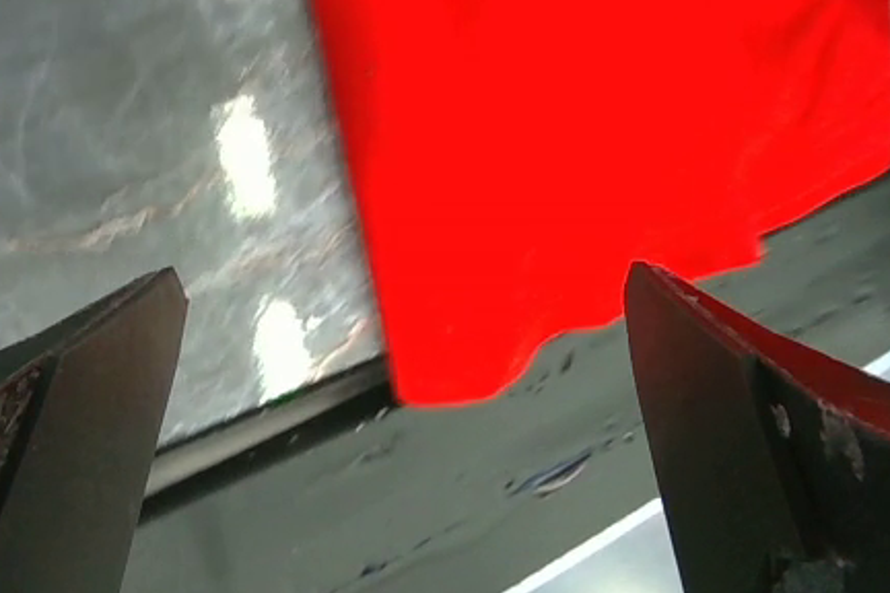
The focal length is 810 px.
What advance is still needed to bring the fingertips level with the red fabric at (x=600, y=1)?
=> 98 millimetres
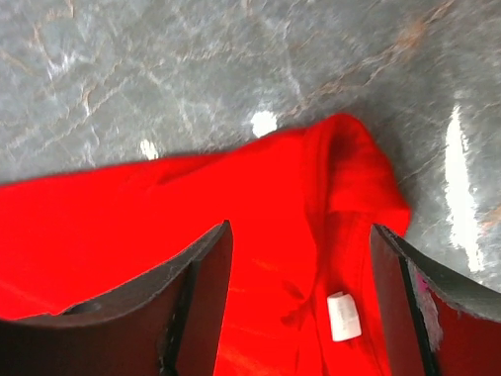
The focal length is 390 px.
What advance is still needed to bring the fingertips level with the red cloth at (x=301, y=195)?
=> 42 millimetres
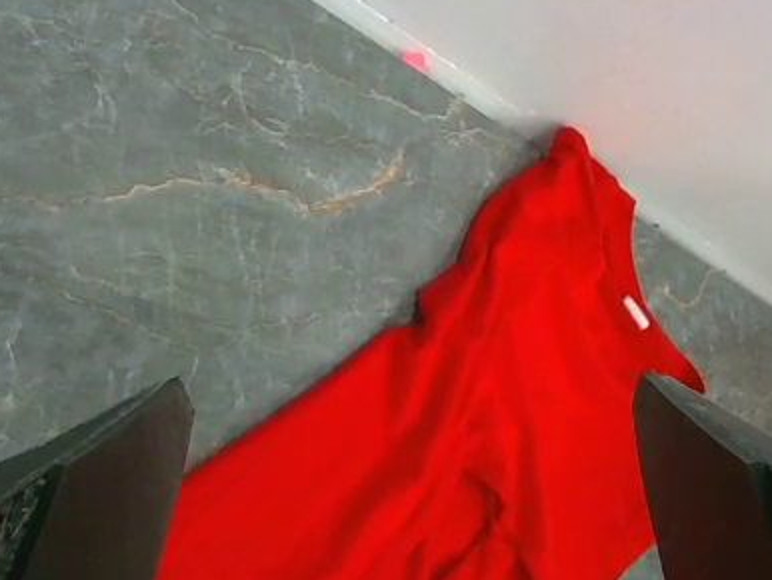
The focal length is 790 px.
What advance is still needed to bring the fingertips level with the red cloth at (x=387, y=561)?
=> 74 millimetres
